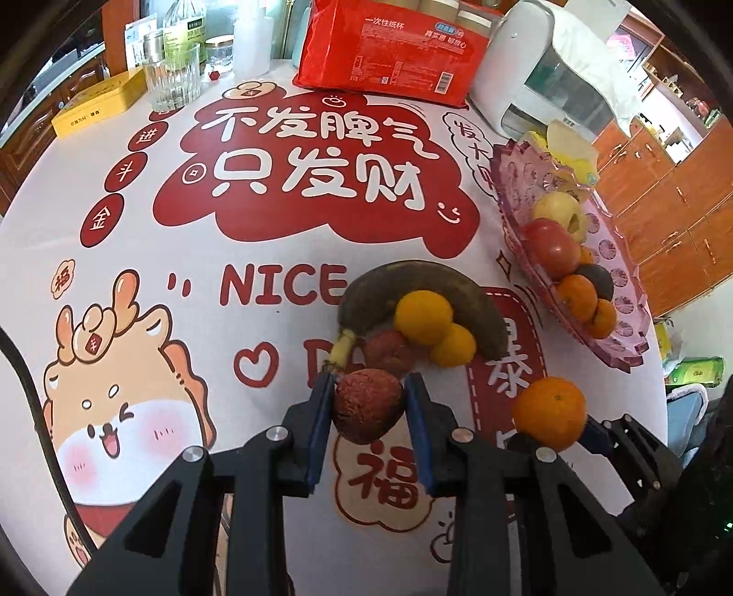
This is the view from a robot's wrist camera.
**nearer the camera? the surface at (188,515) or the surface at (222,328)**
the surface at (188,515)

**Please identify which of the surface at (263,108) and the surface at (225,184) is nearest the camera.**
the surface at (225,184)

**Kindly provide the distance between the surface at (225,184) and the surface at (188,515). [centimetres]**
around 24.7cm

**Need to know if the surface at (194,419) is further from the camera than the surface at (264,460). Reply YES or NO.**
YES

